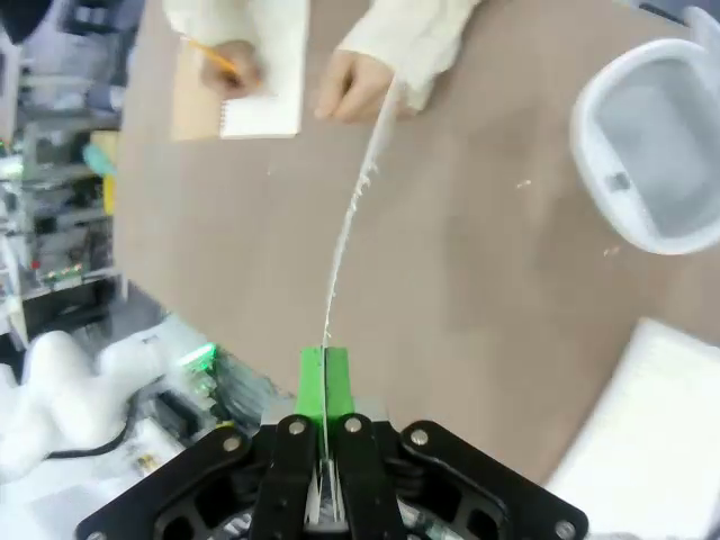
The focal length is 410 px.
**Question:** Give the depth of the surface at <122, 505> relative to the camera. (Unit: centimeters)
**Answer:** 7.3

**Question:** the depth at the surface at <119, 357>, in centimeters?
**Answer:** 70.7

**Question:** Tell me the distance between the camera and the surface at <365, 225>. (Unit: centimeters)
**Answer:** 46.8

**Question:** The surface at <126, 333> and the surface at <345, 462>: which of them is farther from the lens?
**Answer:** surface at <126, 333>

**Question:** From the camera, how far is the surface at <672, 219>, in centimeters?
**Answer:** 29.4

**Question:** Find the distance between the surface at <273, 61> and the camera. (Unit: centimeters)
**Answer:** 47.5

